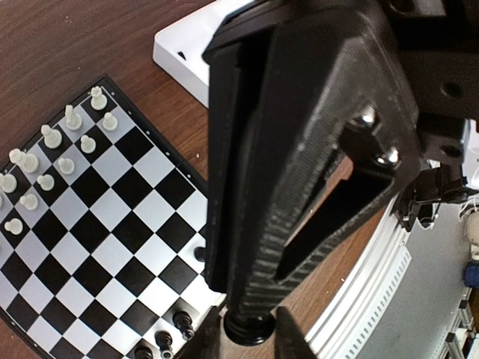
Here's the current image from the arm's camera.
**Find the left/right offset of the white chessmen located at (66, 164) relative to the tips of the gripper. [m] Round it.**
Left by 0.18m.

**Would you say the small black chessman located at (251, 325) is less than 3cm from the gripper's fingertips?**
Yes.

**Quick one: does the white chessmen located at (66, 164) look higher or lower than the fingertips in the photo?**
Higher.

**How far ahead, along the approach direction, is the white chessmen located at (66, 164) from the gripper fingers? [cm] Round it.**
13cm.

